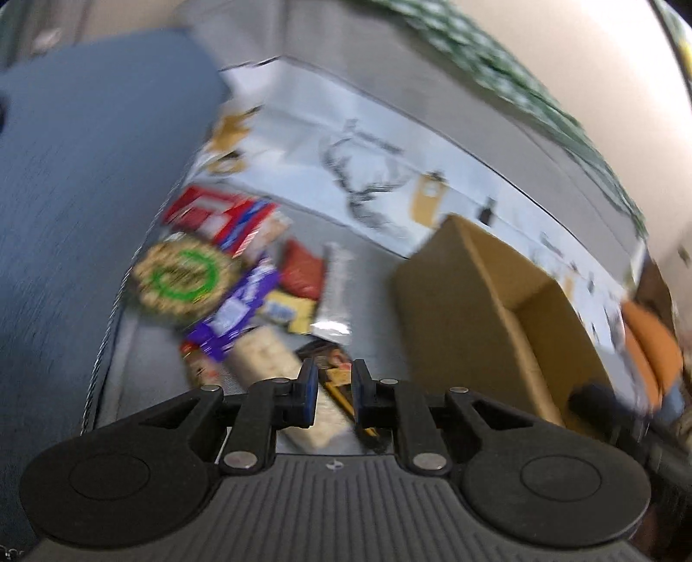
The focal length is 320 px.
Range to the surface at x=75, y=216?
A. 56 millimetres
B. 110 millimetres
B

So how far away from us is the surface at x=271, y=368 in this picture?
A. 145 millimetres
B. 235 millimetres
B

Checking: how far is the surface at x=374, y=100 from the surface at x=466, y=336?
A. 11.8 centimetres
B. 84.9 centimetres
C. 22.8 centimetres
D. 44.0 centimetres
D

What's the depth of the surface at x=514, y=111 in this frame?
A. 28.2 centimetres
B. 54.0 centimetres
B

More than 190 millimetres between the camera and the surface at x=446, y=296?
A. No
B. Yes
B

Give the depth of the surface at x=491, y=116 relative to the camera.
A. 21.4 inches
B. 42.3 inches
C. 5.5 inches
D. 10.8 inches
A

